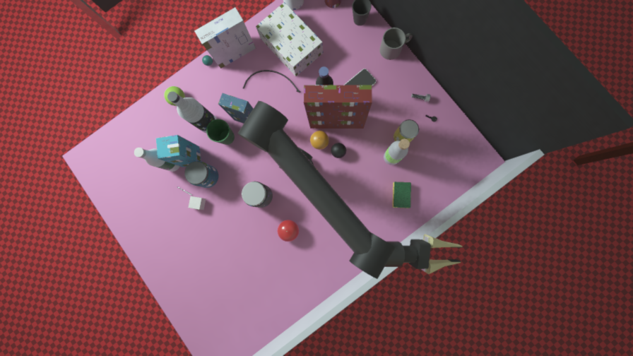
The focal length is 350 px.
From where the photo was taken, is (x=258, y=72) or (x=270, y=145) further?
(x=258, y=72)

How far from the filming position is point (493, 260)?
5.932ft

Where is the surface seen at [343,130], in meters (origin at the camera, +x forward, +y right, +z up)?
(1.297, 0.102, 0.179)

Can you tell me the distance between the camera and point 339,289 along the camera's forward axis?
122.9cm

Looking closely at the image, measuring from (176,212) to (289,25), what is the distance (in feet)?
2.65

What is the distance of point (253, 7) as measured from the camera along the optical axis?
2038mm

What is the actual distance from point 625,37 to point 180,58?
2501 millimetres

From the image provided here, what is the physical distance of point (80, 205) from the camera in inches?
76.85

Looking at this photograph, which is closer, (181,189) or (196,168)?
(196,168)

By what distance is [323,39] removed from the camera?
1342mm

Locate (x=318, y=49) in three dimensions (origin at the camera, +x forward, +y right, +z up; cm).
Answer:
(128.2, 0.9, 47.5)

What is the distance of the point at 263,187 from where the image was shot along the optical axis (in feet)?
3.80

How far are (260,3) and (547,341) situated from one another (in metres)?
2.40

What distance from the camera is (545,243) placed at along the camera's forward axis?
1.80 meters

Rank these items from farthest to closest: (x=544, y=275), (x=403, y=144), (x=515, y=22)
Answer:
(x=544, y=275), (x=403, y=144), (x=515, y=22)

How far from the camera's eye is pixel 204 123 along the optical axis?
1216mm

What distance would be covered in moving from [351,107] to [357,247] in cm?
44.8
